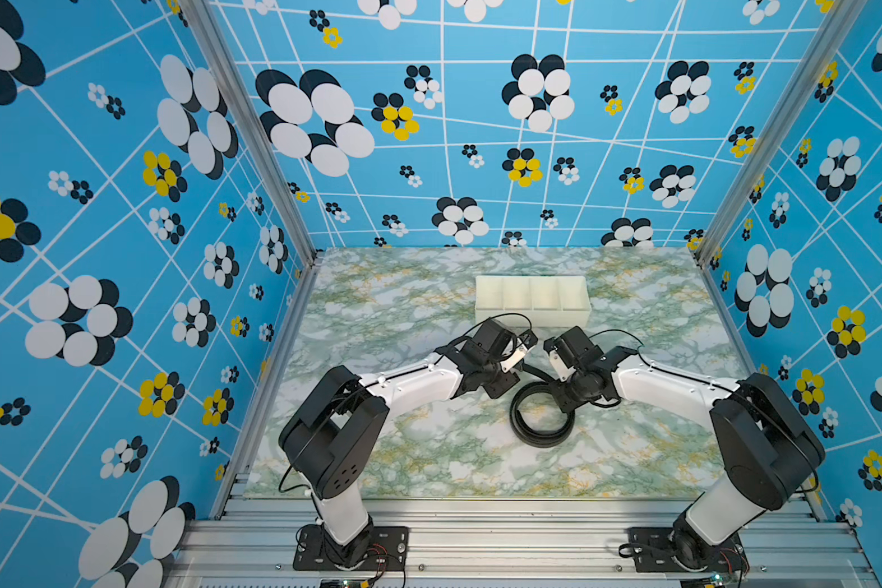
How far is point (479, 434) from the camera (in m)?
0.89
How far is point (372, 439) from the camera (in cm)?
47.8
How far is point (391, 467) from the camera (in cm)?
84.8
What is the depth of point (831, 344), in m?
0.82
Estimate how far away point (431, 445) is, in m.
0.88
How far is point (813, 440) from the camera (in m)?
0.48
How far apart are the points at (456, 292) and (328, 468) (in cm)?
71.6
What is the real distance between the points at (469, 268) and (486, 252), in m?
0.08
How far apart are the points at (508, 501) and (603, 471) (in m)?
0.20
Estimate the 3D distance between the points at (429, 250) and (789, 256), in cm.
90.8
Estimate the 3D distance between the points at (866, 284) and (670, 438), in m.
0.46
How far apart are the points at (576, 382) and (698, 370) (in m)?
0.40
